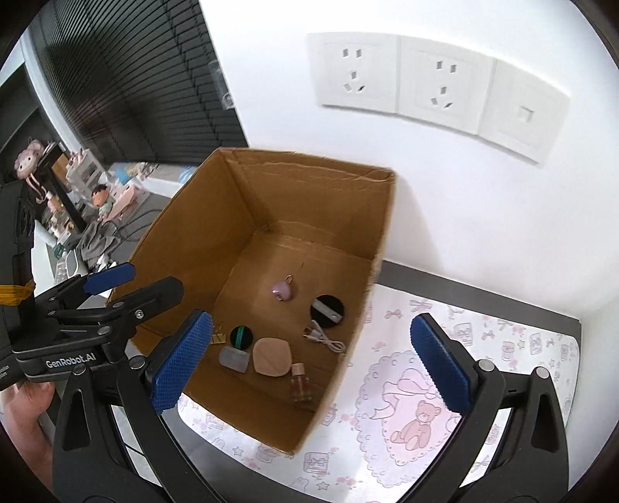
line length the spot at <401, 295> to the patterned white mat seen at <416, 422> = 0.228 m.
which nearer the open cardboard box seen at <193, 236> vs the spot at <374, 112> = The spot at <374, 112>.
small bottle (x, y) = <300, 382>
